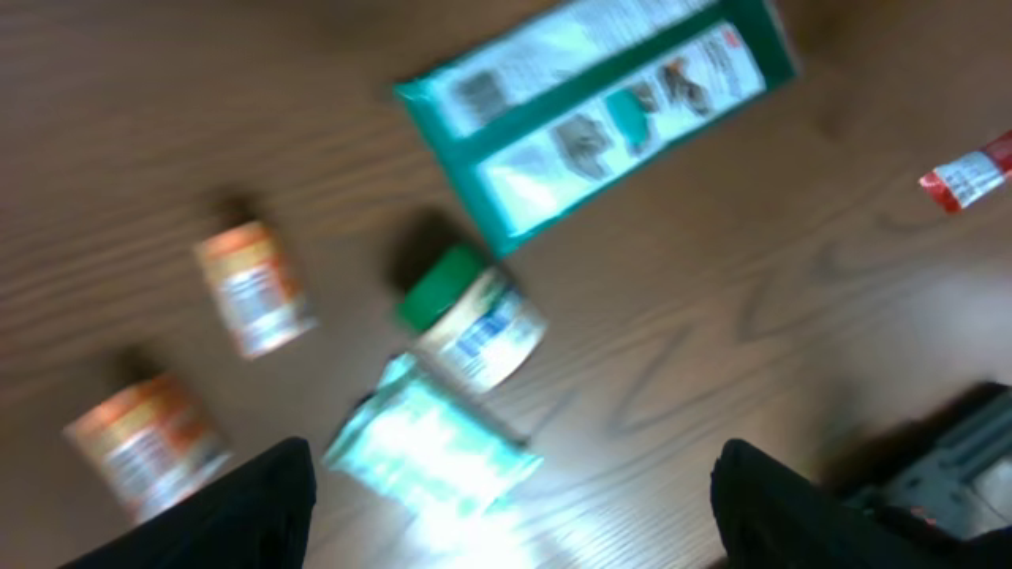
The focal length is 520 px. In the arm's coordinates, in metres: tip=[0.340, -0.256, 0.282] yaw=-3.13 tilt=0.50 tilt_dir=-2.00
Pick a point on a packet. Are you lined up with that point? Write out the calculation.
Packet: at (560, 105)
Going straight down, the gripper lands at: (423, 334)
Gap right in the picture ~ 0.099 m
Gap up in the picture ~ 0.163 m
Picture right, in the arm's axes = (cos(yaw), sin(yaw)) = (cos(-3.13), sin(-3.13)) = (-1.000, -0.012)
Picture up, in the arm's axes = (-sin(yaw), cos(yaw)) = (0.012, -1.000)
Move = gap right * picture right + gap up * picture up = 0.099 * (-1.000, -0.012) + 0.163 * (0.012, -1.000) = (-0.097, -0.164) m
New position = tip + move = (0.340, -0.256) + (-0.097, -0.164) = (0.243, -0.420) m
Length of the move = sqrt((-0.097)**2 + (-0.164)**2) = 0.191 m
Lined up (within 0.02 m)? 0.191 >= 0.02, so no
